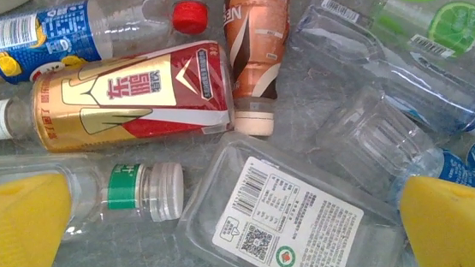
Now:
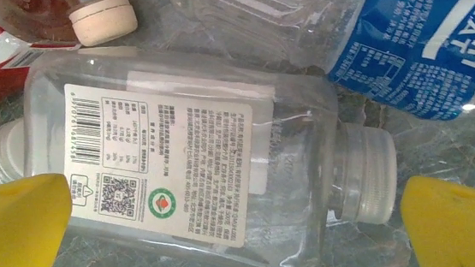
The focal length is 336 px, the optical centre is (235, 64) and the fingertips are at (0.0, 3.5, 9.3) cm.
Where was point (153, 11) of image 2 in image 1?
[278, 128]
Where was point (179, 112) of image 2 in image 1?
[318, 200]
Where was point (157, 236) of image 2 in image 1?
out of view
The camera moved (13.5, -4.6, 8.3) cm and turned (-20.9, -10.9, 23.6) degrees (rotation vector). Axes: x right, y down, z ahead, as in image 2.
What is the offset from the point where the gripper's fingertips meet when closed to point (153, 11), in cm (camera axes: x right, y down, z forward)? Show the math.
Match in image 1: (278, 128)
Lens distortion: small
Corrected for the turn = (278, 128) rotated by (20.9, 10.9, -23.6) degrees = (343, -31)
Shift in x = 343 − 153 = 190 px
Pixels from centre = 343 − 235 = 108 px
Depth = (focal length × move right − pixels from centre × move ahead) ÷ shift = (336 × 13.5 − 108 × 8.3) ÷ 190 = (4536 − 896.4) ÷ 190 = 3639.6 ÷ 190 = 19.2 cm
Right of the camera = (x − centre x) × depth ÷ focal length = (153 − 235) × 19.2 ÷ 336 = -4.7 cm
Down from the camera = (y − centre y) × depth ÷ focal length = (11 − 64) × 19.2 ÷ 336 = -3.0 cm
From the fingertips = (right, down, depth) − fingertips = (-4.7, -3.0, 19.2) − (0.0, 3.5, 9.3) = (-4.7, -6.5, 9.9) cm
Between the fingers? no
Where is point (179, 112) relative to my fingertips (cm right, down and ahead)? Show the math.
Match in image 1: (318, 200)
Lens distortion: small
Corrected for the turn = (318, 200) rotated by (20.9, 10.9, -23.6) degrees = (407, 21)
Shift in x = 407 − 179 = 228 px
Pixels from centre = 407 − 235 = 172 px
Depth = (focal length × move right − pixels from centre × move ahead) ÷ shift = (336 × 13.5 − 172 × 8.3) ÷ 228 = (4536 − 1427.6) ÷ 228 = 3108.4 ÷ 228 = 13.6 cm
Right of the camera = (x − centre x) × depth ÷ focal length = (179 − 235) × 13.6 ÷ 336 = -2.3 cm
Down from the camera = (y − centre y) × depth ÷ focal length = (112 − 64) × 13.6 ÷ 336 = 1.9 cm
From the fingertips = (right, down, depth) − fingertips = (-2.3, 1.9, 13.6) − (0.0, 3.5, 9.3) = (-2.3, -1.6, 4.3) cm
Between the fingers? no
